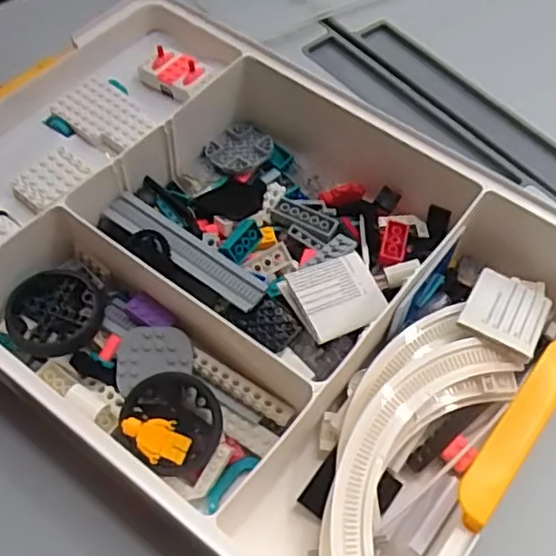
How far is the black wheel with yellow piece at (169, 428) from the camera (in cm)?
36.7
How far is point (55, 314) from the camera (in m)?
0.39
